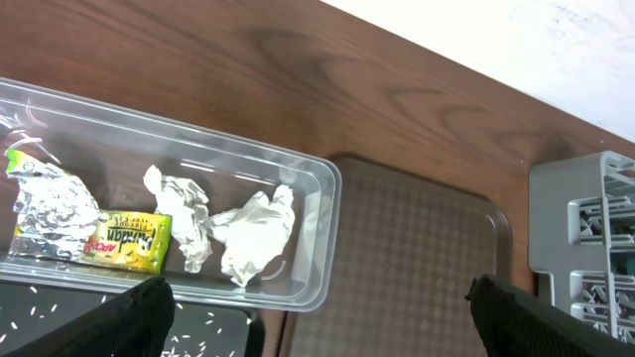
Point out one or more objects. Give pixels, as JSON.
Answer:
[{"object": "clear tub", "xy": [319, 198]}]

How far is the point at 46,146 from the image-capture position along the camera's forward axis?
1.017ft

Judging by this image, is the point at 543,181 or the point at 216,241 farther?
the point at 543,181

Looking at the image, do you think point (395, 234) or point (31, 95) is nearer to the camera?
point (31, 95)

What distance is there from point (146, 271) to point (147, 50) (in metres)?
0.24

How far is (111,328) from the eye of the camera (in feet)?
0.23

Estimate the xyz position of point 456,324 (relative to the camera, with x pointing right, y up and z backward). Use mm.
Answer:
(176, -188, -412)

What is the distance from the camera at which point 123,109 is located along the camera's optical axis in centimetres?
24.7

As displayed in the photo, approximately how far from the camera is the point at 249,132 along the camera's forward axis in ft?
1.25

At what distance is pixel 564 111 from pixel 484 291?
0.65 metres

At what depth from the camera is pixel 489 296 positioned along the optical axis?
8.8cm

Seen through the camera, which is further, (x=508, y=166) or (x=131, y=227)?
(x=508, y=166)

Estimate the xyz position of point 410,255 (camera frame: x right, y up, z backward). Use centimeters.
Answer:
(11.6, -9.8, -41.2)

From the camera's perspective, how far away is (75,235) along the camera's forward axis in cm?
28.4

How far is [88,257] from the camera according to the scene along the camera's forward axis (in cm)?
29.4

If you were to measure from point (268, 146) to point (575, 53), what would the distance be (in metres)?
0.47

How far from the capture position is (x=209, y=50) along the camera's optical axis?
388 millimetres

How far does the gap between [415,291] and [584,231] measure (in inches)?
9.58
